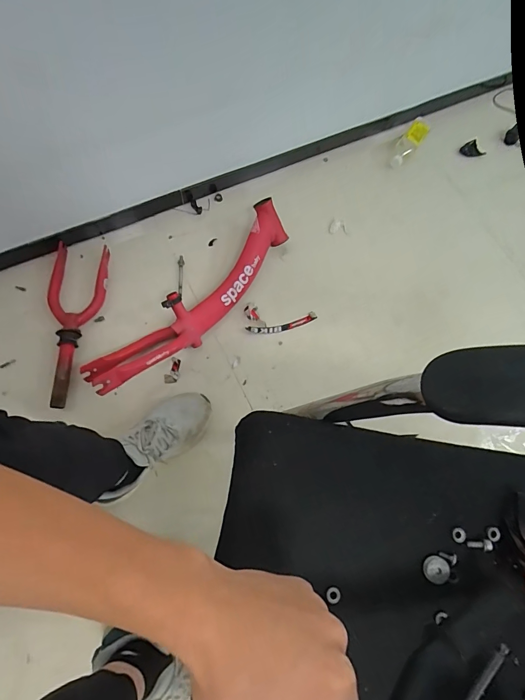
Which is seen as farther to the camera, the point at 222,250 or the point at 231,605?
the point at 222,250

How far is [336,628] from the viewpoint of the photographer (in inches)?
8.61

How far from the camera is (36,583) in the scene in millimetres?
201

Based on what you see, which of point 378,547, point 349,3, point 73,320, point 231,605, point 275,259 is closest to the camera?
point 231,605

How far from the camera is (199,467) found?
0.732 meters

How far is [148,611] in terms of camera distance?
0.200 metres

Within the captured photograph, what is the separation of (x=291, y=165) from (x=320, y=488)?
2.892 ft

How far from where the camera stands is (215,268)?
89.9 cm

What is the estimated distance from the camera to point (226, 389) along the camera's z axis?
0.822 m

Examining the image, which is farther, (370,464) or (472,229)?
(472,229)

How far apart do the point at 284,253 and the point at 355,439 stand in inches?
25.68

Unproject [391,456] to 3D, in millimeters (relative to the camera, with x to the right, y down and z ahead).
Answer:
(123, 101, 356)

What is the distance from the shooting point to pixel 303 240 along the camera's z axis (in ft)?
3.071

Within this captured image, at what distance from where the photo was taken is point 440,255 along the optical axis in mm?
986

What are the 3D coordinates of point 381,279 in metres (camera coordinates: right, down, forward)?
(0.301, -0.180, 0.949)

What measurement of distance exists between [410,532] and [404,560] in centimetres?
2.4

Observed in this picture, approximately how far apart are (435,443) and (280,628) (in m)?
0.248

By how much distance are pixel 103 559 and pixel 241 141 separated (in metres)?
0.838

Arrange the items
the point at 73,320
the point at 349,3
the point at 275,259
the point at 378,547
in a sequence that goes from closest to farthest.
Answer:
the point at 378,547 < the point at 349,3 < the point at 73,320 < the point at 275,259

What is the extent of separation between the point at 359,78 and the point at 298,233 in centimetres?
34.0

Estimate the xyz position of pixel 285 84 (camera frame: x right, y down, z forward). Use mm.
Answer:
(43, -489, 687)

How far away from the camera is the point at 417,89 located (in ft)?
3.076

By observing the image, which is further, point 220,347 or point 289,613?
point 220,347
